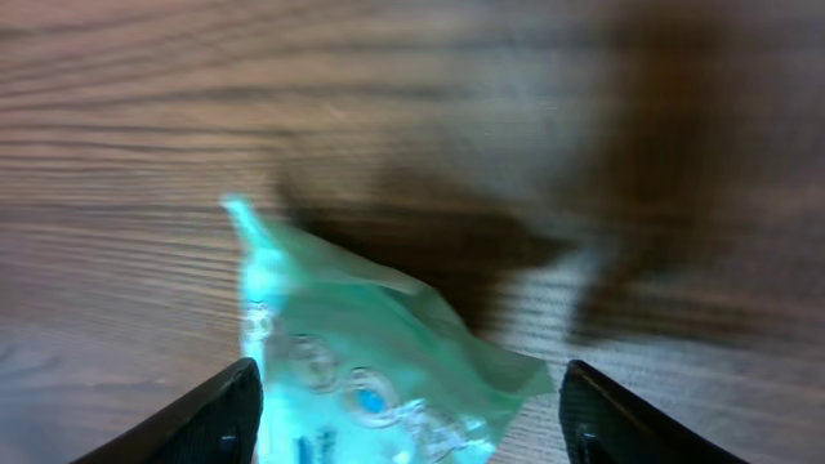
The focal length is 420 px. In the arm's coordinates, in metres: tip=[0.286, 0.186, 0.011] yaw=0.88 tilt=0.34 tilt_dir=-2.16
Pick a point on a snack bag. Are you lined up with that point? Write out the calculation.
Snack bag: at (396, 392)
Spot straight below the gripper: (407, 383)
Offset right in the picture ≈ -0.001 m
Offset up in the picture ≈ 0.002 m
Picture right, in the arm's axes = (cos(yaw), sin(yaw)) = (cos(0.88), sin(0.88)) = (0.637, 0.771)
Picture up, in the arm's axes = (-sin(yaw), cos(yaw)) = (-0.771, 0.637)
Move = offset right × picture right + offset up × picture up = -0.001 × (0.637, 0.771) + 0.002 × (-0.771, 0.637) = (-0.002, 0.001) m
Target = tip + move = (0.286, 0.186) + (-0.002, 0.001) = (0.284, 0.187) m
Length of the move = √((-0.002)² + 0.001²) = 0.002 m
Lined up (within 0.02 m)? 0.002 < 0.02, so yes
